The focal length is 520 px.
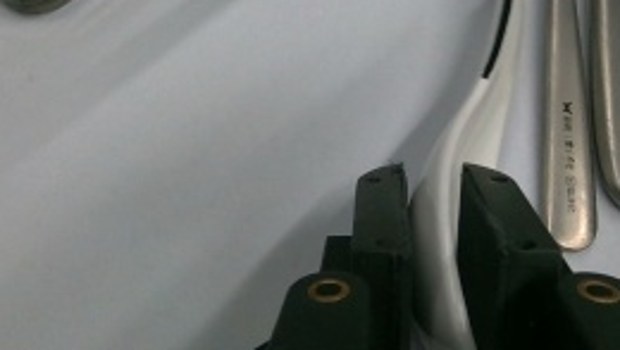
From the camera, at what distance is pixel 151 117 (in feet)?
0.443

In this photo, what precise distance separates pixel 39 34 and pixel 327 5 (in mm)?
76

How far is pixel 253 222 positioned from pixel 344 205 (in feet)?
0.070

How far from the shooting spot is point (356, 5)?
14.7cm

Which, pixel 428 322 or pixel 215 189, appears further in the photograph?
pixel 215 189

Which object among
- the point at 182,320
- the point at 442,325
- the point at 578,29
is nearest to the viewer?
the point at 442,325

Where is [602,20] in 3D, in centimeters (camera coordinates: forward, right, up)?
(13.6, 8.3, 4.4)

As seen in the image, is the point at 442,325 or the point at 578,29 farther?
the point at 578,29

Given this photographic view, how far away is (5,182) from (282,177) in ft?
0.207

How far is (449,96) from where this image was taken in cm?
13.3

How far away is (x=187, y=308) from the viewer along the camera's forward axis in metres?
0.115

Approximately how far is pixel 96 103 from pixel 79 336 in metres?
0.056

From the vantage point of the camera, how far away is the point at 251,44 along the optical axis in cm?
14.3

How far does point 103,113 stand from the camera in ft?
0.447

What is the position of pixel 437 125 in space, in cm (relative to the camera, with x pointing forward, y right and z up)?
(13.0, 3.3, 1.3)

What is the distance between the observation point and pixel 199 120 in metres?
0.134

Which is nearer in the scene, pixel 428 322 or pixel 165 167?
pixel 428 322

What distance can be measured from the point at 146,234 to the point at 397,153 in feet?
0.200

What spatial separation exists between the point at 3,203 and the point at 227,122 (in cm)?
5.3

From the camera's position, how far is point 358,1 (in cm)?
14.7

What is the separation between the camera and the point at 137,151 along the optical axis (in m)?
0.131

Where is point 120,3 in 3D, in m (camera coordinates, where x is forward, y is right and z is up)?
(0.150, -0.051, 0.047)

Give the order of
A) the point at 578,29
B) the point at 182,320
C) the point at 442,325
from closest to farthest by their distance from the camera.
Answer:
the point at 442,325
the point at 182,320
the point at 578,29
